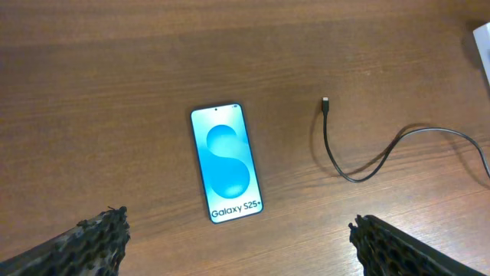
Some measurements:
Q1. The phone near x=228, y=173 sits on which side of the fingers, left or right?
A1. left

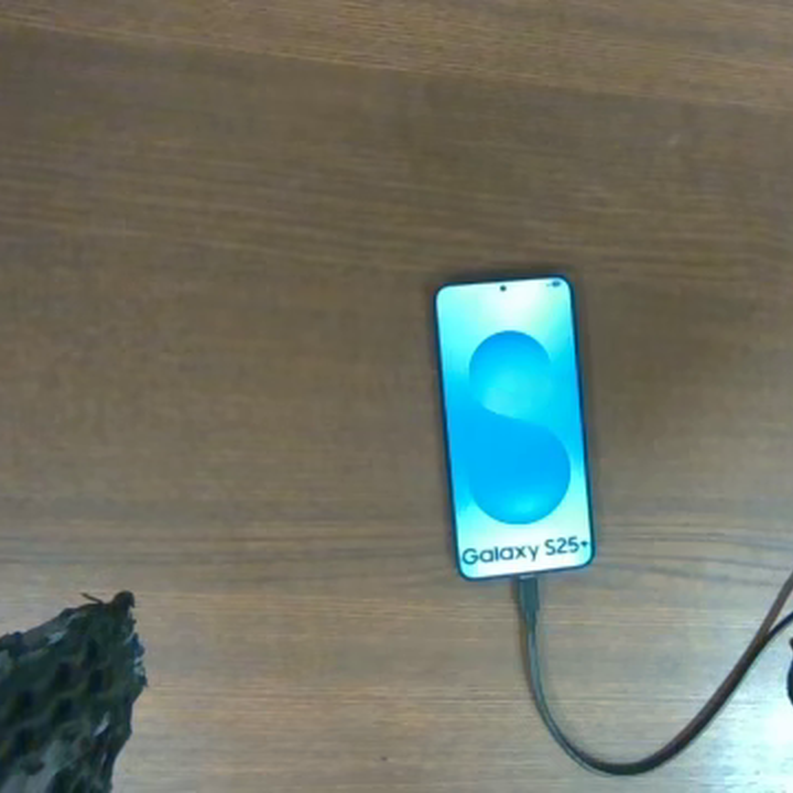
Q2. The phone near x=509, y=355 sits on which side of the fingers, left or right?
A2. right

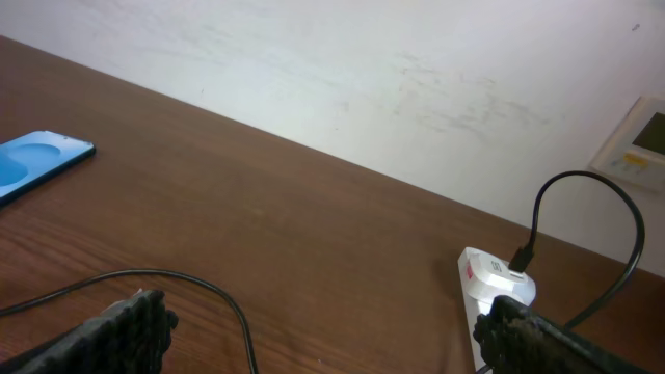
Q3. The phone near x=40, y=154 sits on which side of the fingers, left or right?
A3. left

